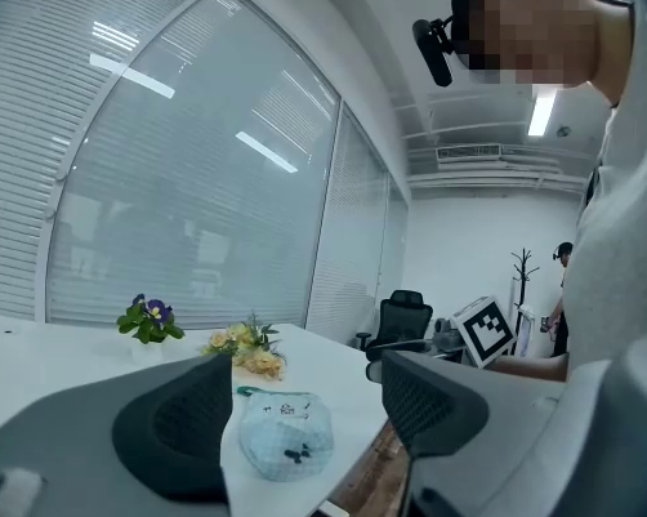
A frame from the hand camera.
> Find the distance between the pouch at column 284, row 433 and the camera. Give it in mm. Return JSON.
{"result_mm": 182}
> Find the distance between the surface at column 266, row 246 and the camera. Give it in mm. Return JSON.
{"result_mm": 810}
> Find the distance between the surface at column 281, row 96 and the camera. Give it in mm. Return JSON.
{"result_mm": 776}
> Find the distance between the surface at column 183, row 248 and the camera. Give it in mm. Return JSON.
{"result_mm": 534}
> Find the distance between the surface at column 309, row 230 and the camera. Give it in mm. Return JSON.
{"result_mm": 1037}
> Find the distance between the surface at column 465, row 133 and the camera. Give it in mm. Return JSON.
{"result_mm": 2167}
